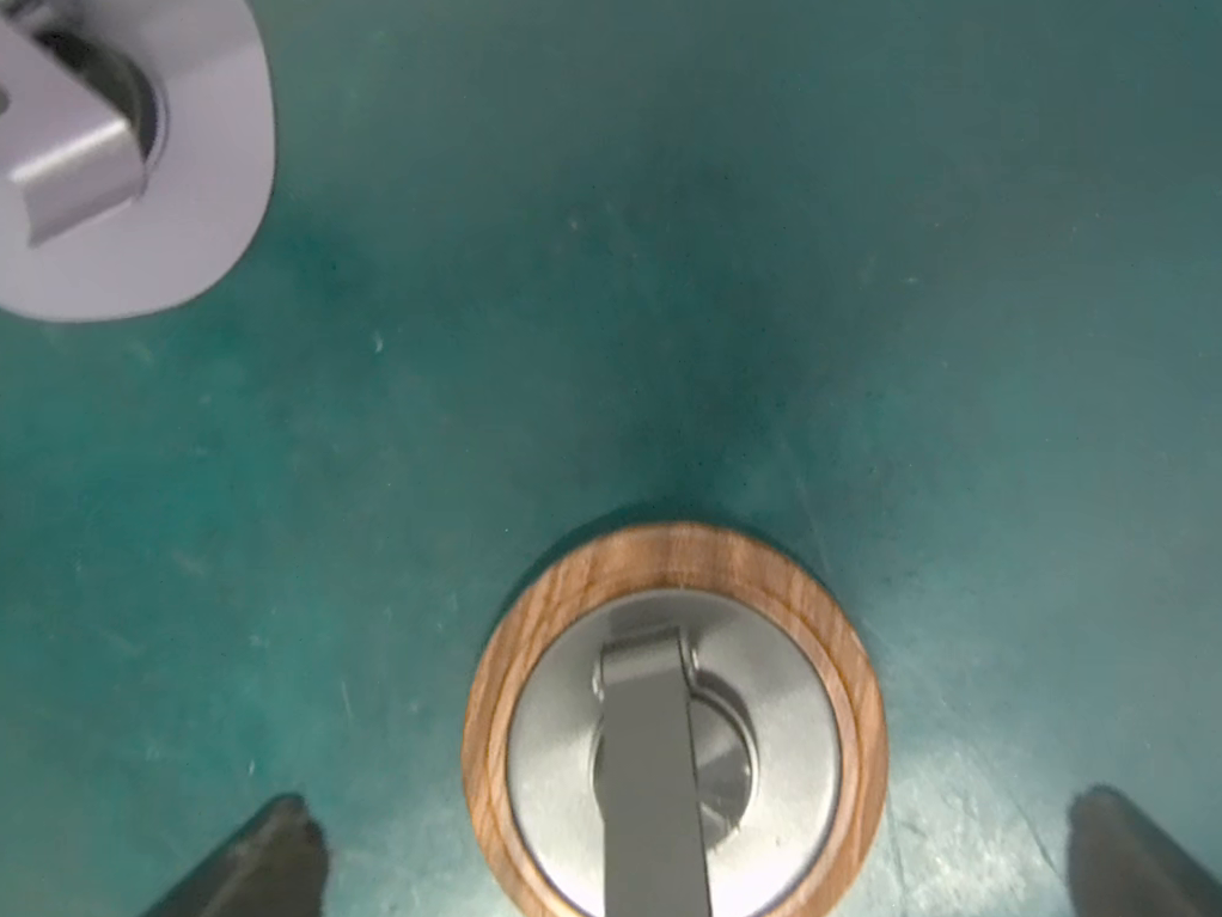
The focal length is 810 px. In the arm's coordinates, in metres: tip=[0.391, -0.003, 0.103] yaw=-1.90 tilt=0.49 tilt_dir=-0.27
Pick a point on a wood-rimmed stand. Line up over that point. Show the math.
Wood-rimmed stand: at (794, 764)
Spot straight below the gripper: (695, 639)
Offset right in the image ≈ 0.022 m
Offset up in the image ≈ -0.026 m
Image right, in the arm's axes = (cos(yaw), sin(yaw)) = (cos(-1.90), sin(-1.90)) = (-0.323, -0.946)
Image up, in the arm's axes = (-sin(yaw), cos(yaw)) = (0.946, -0.323)
Move = offset right × image right + offset up × image up = 0.022 × (-0.323, -0.946) + (-0.026) × (0.946, -0.323) = (-0.032, -0.012) m
Goal = tip + move = (0.391, -0.003) + (-0.032, -0.012) = (0.359, -0.015) m
Length of the move = √((-0.032)² + (-0.012)²) = 0.034 m
Lined up to begin with (within 0.02 m)? 0.034 ≥ 0.02, so no
